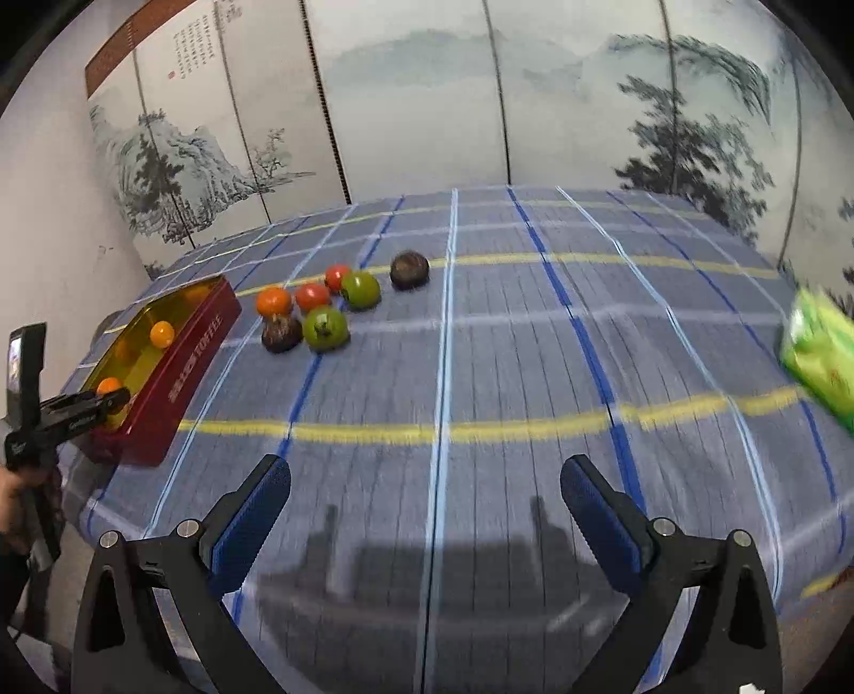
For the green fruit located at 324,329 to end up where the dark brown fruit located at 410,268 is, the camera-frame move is 6.5 cm to the right, 6.4 cm up and 5.9 cm forward.
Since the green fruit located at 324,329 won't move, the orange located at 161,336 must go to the right in the image to meet it.
